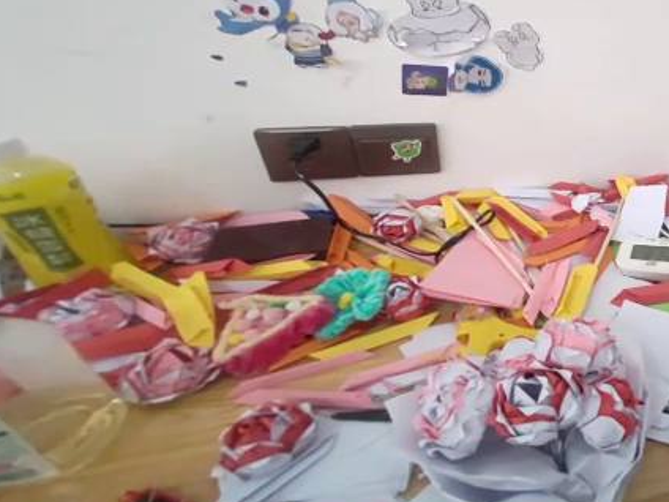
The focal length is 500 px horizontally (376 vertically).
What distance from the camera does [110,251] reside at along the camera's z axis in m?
0.658

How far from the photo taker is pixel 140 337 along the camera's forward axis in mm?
589

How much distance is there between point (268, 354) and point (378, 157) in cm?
25.1

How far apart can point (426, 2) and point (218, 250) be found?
390mm

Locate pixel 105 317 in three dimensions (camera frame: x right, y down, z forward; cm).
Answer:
(-16.1, 5.7, 60.2)

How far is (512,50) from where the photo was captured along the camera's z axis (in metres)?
0.470

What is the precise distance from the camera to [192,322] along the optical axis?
1.865 ft

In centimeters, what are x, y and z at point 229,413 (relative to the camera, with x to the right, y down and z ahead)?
(-5.9, 14.9, 52.4)

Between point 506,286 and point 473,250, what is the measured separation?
73mm

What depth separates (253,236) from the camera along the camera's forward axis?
2.125ft

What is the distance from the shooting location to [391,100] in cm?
54.7

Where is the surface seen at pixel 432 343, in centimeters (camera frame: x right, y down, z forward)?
(7.8, 10.9, 50.5)

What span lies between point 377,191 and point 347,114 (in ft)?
0.432

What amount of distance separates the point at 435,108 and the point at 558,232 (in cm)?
23.1

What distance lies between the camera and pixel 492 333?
0.468m

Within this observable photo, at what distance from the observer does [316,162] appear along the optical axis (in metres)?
0.627

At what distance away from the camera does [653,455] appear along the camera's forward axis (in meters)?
0.373
